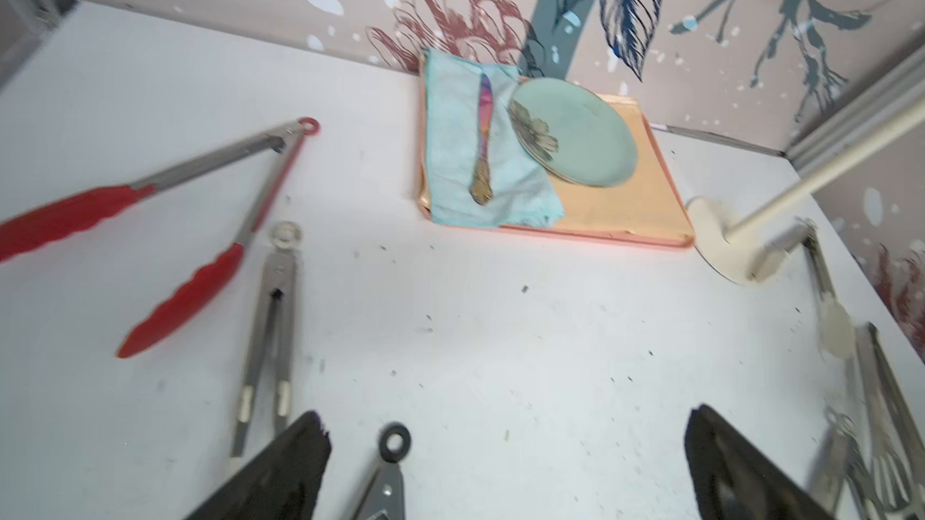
What lateral offset do the fingertips have to make up to be aligned with the blue cloth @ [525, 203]? Tell me briefly.

It comes to 2.9 cm right.

how much further does the gripper need to advance to be level with the blue cloth
Tell me briefly.

Close to 30.1 cm.

